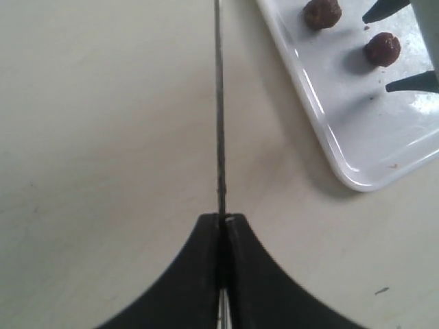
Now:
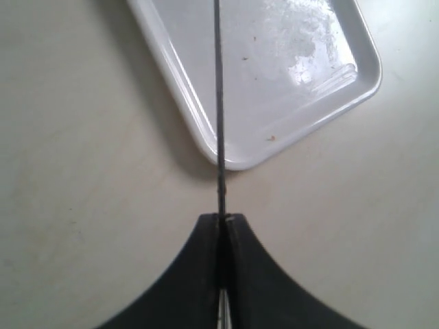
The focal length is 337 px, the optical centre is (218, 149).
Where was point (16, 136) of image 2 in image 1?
[213, 161]
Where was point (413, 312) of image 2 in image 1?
out of view
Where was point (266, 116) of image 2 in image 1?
[388, 146]
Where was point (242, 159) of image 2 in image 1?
[368, 182]
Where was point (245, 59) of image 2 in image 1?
[371, 98]
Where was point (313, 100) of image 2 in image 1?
[431, 132]
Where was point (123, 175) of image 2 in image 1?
[279, 191]
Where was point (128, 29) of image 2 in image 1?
[283, 82]
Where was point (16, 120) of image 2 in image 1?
[213, 150]
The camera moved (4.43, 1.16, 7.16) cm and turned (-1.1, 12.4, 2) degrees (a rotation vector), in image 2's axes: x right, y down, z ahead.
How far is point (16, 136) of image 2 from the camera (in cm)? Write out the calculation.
In image 1: (213, 161)
Lens distortion: small
With the camera's turn undone = (213, 161) rotated by (1.1, -12.4, -2) degrees = (139, 156)
Disparity in x = 139 − 16 = 123 px
Pixels from centre = 139 − 218 = -79 px
Depth = (focal length × move right − pixels from centre × move ahead) / disparity = (337 × 4.43 − (-79) × 7.16) / 123 = (1492.91 − (-565.64)) / 123 = 2058.55 / 123 = 16.7 cm
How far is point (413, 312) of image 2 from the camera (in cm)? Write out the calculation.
In image 1: out of view, so can't triangulate
Depth by eye ≈ 29.0 cm
